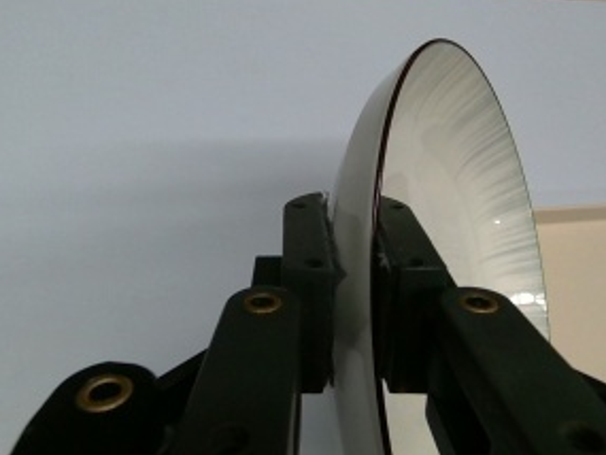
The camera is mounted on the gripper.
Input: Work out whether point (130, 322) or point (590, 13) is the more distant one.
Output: Point (590, 13)
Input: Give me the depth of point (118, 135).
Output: 26.3 centimetres
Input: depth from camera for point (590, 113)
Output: 37.0 centimetres
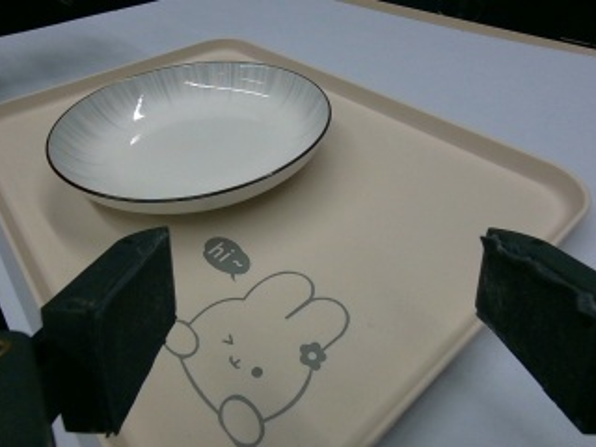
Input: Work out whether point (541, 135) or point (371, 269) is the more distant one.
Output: Point (541, 135)
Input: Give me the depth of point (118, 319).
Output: 7.0 centimetres
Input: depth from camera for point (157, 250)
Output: 8.6 centimetres
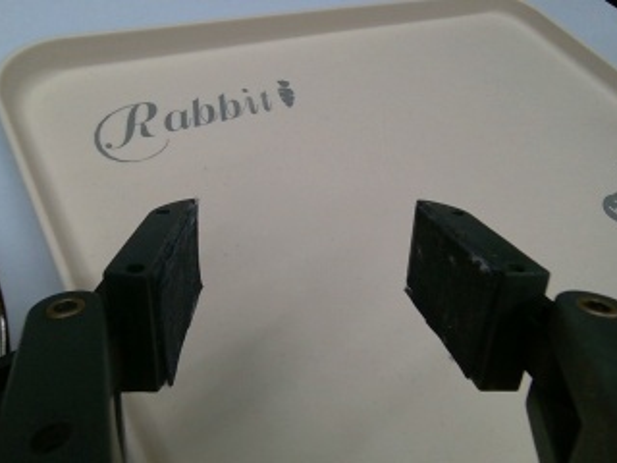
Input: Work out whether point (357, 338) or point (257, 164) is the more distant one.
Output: Point (257, 164)
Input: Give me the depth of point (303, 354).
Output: 13.5 centimetres
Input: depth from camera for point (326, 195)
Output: 17.8 centimetres
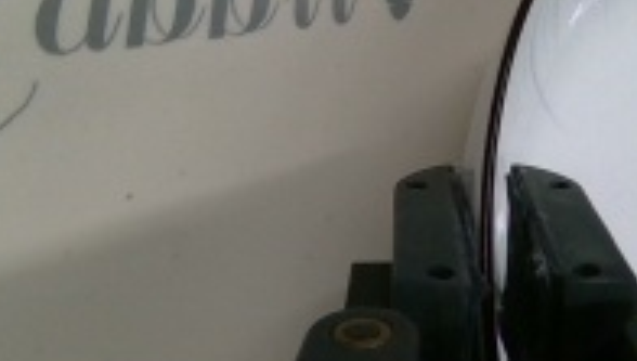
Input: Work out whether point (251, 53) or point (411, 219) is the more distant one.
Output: Point (251, 53)
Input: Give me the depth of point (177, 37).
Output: 12.2 centimetres
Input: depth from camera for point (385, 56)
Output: 13.5 centimetres
